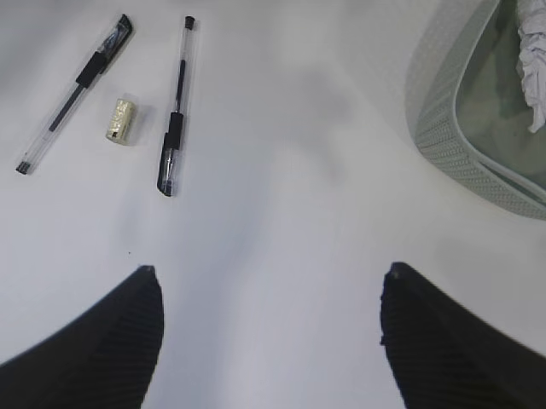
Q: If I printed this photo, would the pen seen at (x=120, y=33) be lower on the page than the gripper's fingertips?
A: no
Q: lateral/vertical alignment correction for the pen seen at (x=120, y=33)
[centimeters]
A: 11.8 cm to the left, 4.6 cm up
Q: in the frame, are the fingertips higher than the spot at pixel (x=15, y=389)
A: yes
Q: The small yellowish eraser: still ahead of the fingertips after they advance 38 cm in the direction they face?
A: no
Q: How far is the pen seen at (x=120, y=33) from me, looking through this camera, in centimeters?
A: 34.6 cm
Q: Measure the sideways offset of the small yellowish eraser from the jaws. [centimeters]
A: 10.8 cm to the left
